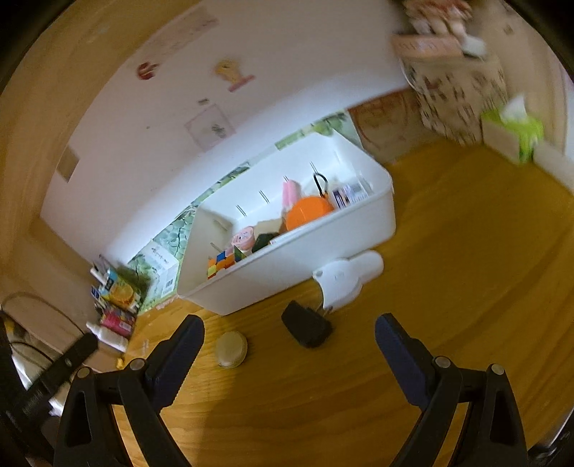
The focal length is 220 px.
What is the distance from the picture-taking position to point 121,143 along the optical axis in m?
0.304

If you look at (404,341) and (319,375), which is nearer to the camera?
(404,341)

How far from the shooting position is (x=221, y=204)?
0.451 metres

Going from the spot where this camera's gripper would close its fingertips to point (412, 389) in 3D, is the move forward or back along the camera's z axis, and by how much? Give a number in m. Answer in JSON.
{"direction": "back", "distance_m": 0.065}

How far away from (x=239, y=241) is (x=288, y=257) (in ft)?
0.581

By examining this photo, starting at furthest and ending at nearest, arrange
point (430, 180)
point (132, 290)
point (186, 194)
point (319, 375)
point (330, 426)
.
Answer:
point (132, 290)
point (186, 194)
point (430, 180)
point (319, 375)
point (330, 426)

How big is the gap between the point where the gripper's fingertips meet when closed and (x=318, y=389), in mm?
134

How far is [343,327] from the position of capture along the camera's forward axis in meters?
0.234

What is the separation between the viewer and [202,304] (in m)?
0.295

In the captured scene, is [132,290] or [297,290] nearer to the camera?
[297,290]

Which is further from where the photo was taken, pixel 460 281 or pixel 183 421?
pixel 183 421

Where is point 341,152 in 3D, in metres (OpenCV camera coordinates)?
(0.095, -0.190, 0.378)

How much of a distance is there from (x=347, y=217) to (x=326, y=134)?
247mm

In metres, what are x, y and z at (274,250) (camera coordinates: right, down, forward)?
(-0.018, -0.004, 0.241)

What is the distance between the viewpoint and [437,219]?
0.246 metres

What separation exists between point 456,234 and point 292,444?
31.1cm

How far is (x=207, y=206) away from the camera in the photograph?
44.7 cm

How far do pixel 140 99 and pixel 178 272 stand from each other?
41.5 cm

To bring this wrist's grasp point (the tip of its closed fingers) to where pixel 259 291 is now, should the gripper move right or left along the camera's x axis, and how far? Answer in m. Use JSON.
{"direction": "left", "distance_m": 0.043}

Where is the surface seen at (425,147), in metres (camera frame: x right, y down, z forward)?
(0.257, -0.203, 0.331)

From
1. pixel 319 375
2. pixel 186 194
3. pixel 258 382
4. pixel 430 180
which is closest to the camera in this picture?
pixel 319 375

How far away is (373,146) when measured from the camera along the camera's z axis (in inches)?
15.84

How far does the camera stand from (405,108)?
0.350m

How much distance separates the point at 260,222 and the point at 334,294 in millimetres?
202

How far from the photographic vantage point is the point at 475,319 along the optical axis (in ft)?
0.517

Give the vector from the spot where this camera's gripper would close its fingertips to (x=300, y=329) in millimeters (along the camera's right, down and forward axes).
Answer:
(10, 46, 105)

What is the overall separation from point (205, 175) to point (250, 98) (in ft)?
0.578
